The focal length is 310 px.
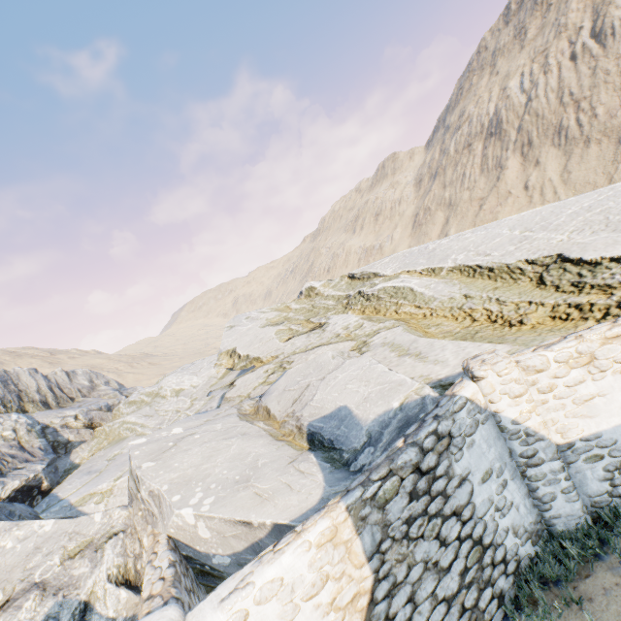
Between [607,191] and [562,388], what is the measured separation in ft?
28.6

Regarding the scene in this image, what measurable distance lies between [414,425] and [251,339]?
34.0ft

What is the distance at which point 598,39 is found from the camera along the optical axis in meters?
36.7

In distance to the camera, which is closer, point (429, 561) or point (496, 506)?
point (429, 561)

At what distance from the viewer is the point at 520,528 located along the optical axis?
5.11 metres

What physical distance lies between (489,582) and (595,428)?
2.96 m

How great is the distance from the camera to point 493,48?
63.0 m

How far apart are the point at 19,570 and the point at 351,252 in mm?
72690

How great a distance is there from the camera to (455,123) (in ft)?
214

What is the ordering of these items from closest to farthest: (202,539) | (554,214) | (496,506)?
(496,506)
(202,539)
(554,214)

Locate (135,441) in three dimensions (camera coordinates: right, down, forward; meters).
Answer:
(-4.21, 3.16, 7.46)

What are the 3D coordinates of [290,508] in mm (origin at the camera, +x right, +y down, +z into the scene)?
(-320, 3188, 4988)

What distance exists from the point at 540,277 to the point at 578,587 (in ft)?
23.4

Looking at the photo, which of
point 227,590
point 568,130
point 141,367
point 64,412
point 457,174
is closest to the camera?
point 227,590

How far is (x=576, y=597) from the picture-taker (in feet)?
14.6

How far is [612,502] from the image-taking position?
518 centimetres

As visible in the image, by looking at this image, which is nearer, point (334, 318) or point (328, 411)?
point (328, 411)

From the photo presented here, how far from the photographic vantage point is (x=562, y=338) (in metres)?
5.27

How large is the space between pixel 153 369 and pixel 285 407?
59.9m

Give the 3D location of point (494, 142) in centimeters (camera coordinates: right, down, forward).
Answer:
(2770, -2536, 4678)

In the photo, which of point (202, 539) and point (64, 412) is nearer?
point (202, 539)

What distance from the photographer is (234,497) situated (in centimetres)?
540

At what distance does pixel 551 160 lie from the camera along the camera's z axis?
36.0 meters
